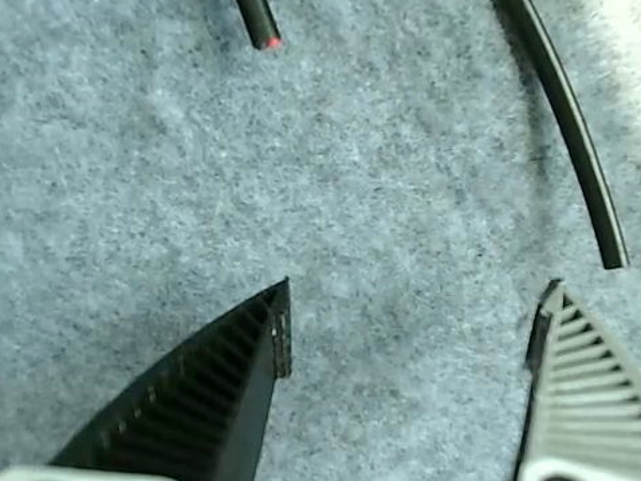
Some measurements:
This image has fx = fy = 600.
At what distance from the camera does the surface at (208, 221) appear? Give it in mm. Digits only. 138
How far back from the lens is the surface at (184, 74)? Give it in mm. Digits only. 126
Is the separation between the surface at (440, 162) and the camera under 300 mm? Yep.
